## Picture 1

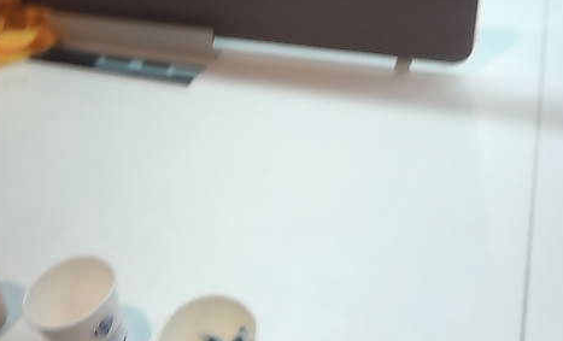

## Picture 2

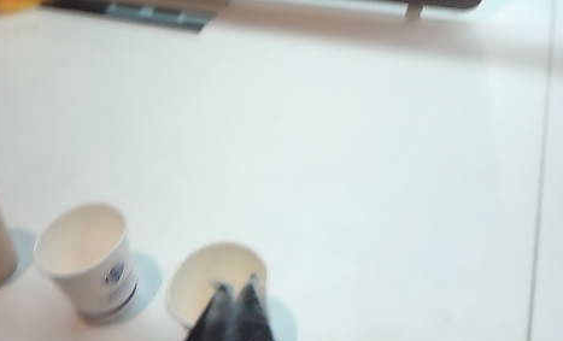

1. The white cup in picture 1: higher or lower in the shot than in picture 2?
Lower
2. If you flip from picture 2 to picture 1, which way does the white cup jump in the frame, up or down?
Down
